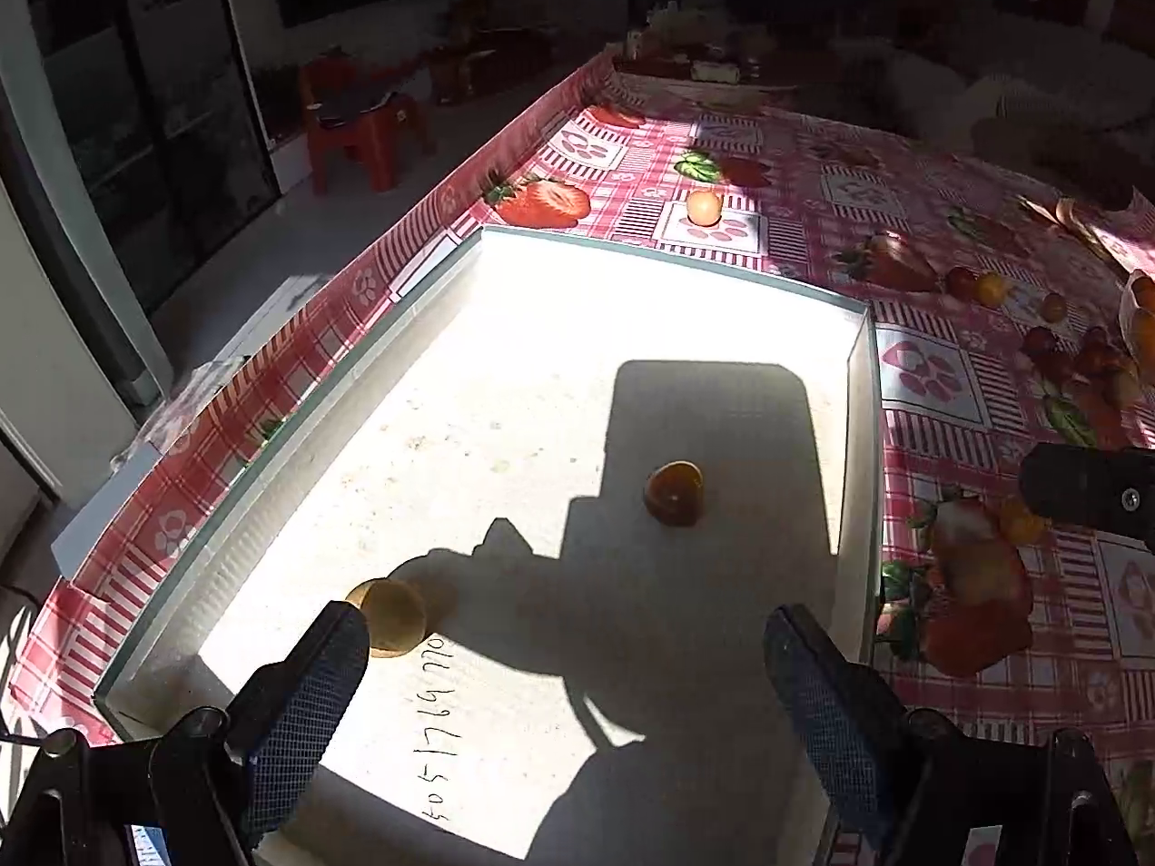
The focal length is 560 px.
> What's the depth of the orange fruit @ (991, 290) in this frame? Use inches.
11 inches
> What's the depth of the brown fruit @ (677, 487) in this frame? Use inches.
7 inches
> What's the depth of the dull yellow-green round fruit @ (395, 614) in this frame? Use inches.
6 inches
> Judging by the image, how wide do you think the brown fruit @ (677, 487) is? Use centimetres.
2 centimetres
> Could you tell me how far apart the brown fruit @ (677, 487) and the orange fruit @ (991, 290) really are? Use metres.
0.28 metres
